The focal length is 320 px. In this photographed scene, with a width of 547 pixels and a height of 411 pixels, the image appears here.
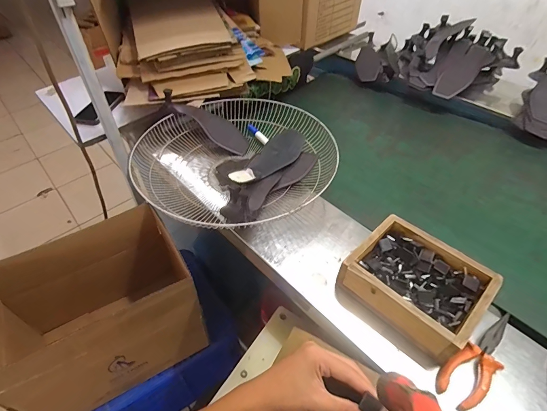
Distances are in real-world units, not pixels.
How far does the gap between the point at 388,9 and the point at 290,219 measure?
1797mm

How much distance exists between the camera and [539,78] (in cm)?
94.4

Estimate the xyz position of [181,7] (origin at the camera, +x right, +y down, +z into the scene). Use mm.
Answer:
(-289, -614, 977)

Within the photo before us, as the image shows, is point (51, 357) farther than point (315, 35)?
No

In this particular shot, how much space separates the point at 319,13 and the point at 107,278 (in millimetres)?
1105

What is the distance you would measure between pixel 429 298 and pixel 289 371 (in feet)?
0.85

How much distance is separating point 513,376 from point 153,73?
95.8 centimetres

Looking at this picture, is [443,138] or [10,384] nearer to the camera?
[10,384]

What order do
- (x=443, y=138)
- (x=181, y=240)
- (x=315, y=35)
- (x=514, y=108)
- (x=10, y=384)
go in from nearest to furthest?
(x=10, y=384)
(x=443, y=138)
(x=514, y=108)
(x=315, y=35)
(x=181, y=240)

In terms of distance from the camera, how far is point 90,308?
38.60 inches

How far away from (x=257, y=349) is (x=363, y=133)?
63.8cm

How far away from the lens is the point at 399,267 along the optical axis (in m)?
0.56

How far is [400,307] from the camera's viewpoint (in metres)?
0.48

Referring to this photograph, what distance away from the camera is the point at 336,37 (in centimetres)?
124.8

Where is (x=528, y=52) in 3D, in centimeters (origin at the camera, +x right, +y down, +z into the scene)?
(112.0, -68.1, 155.8)

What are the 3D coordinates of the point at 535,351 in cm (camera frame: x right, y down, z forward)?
(36.2, 20.4, 49.1)

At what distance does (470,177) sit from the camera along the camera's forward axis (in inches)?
30.52

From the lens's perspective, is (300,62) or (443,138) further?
(300,62)

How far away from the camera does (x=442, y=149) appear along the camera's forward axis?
0.86 m

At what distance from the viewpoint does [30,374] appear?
59.5cm

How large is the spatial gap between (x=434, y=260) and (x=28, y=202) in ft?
6.64

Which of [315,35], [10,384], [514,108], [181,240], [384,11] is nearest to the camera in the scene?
[10,384]

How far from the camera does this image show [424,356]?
1.559 feet
